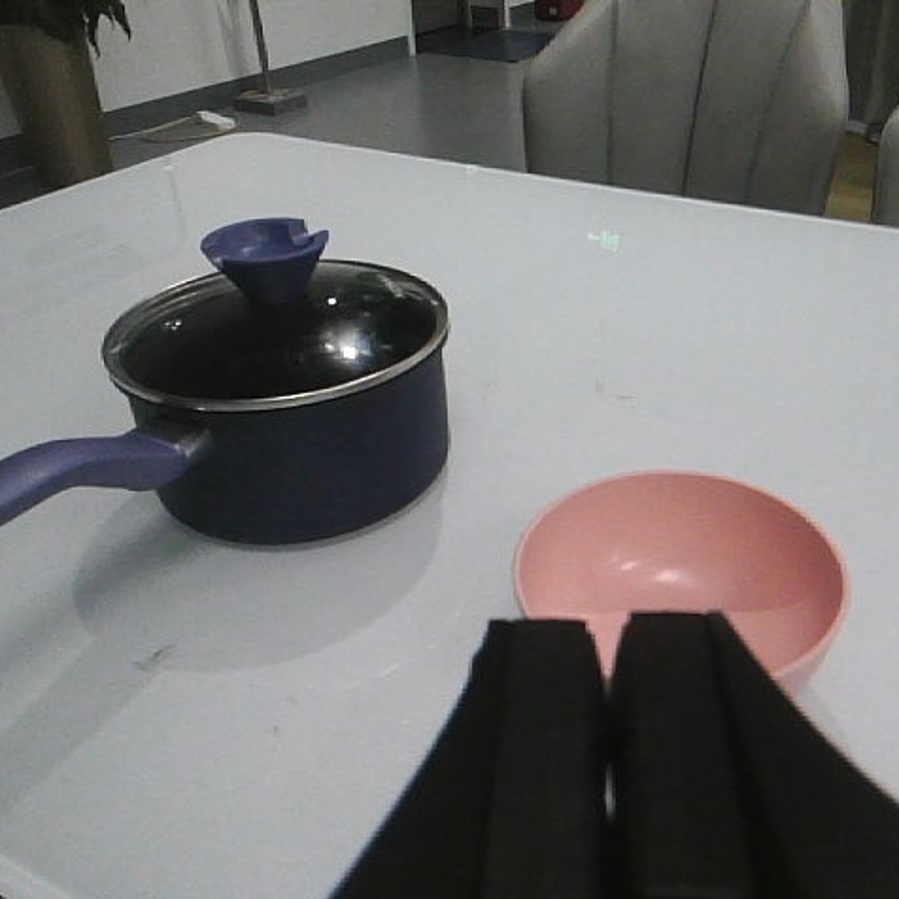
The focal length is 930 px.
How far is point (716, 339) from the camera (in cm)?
67.6
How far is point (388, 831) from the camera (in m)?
0.07
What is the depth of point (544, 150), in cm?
139.8
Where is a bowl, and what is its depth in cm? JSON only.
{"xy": [684, 569], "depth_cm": 43.7}
